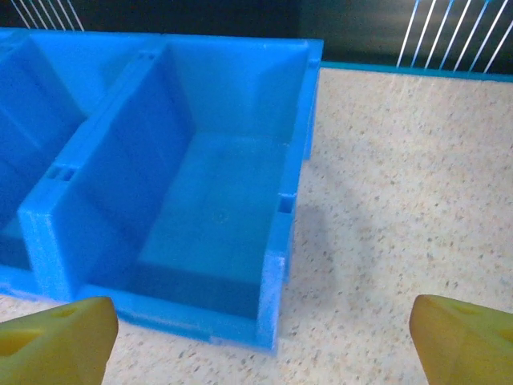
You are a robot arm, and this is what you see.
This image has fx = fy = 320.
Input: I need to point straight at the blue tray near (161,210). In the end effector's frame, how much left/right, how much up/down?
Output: 3.8 in left / 3.1 in down
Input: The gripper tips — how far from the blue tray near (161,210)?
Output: approximately 9.4 in
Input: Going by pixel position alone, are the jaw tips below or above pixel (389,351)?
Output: above
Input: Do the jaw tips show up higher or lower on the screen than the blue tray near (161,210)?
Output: lower
